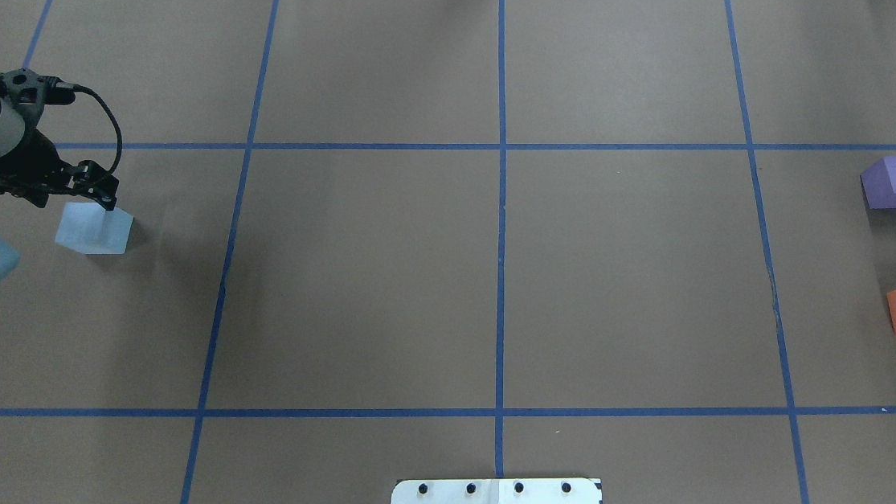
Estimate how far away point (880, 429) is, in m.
0.759
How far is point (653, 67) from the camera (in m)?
0.957
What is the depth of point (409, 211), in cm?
86.3
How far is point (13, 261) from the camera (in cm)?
57.9
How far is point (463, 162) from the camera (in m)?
0.890
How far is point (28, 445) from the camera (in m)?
0.734
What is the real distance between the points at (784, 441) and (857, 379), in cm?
14.2
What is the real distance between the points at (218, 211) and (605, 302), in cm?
59.9
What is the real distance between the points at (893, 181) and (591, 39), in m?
0.515
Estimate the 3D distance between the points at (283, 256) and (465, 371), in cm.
32.0
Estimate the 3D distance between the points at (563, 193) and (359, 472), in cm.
48.4
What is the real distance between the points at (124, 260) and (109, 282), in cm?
3.6
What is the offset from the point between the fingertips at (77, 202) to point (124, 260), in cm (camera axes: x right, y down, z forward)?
3.8, 8.5, 4.0
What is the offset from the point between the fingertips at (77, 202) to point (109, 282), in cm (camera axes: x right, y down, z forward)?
2.2, 11.6, 3.2
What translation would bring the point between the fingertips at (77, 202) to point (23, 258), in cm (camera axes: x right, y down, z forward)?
-10.8, 8.1, 3.8
